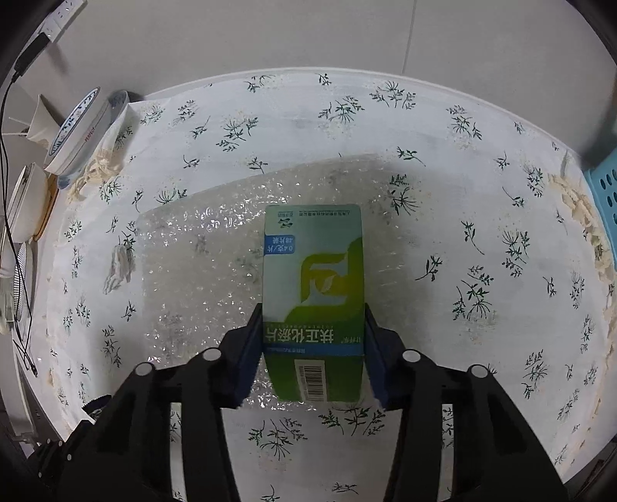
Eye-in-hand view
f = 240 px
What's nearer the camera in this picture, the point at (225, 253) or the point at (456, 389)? the point at (456, 389)
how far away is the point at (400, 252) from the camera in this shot 16.0 cm
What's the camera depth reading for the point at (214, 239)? 17.7 cm
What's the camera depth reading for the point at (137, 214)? 19.4 cm
